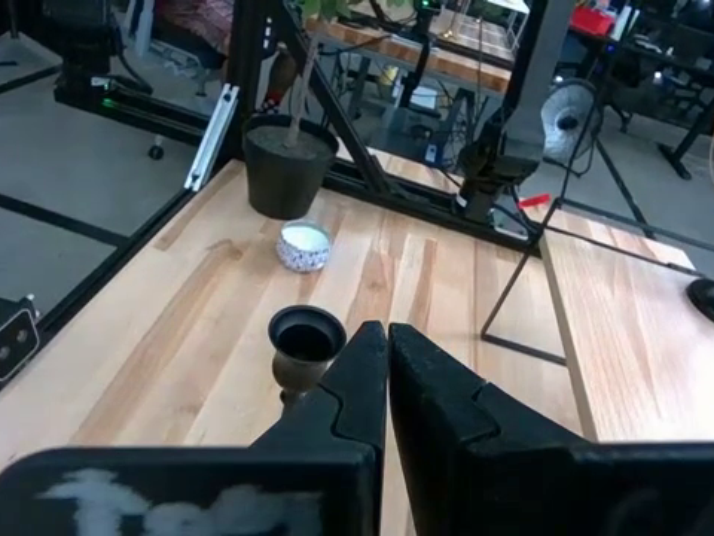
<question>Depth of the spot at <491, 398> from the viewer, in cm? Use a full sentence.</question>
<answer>Along the camera's viewing axis, the spot at <491, 398> is 7.1 centimetres out.</answer>
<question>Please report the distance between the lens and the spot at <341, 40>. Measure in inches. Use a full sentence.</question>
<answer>The spot at <341, 40> lies at roughly 60.7 inches from the camera.</answer>
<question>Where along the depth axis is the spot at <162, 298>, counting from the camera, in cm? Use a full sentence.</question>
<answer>The spot at <162, 298> has a depth from the camera of 46.7 centimetres.</answer>
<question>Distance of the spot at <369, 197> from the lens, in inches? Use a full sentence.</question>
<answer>Seen from the camera, the spot at <369, 197> lies at a depth of 27.6 inches.</answer>
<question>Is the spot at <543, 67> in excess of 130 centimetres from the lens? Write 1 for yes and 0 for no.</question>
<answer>0</answer>
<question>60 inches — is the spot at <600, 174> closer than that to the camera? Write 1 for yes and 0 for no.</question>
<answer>0</answer>
